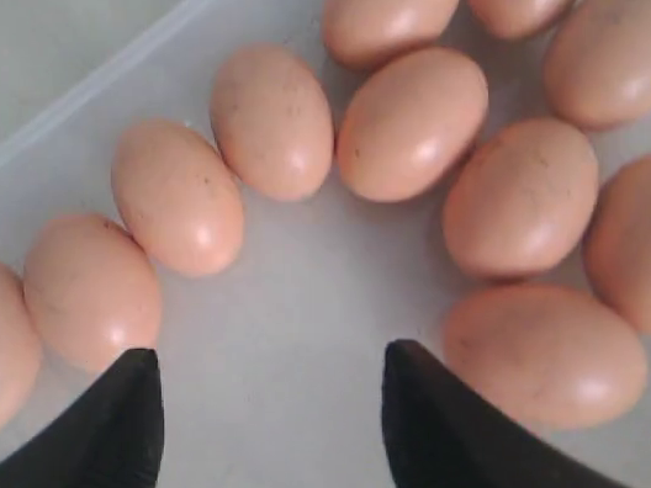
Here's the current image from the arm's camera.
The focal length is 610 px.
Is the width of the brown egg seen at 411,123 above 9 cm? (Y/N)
N

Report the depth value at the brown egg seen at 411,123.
19.0 cm

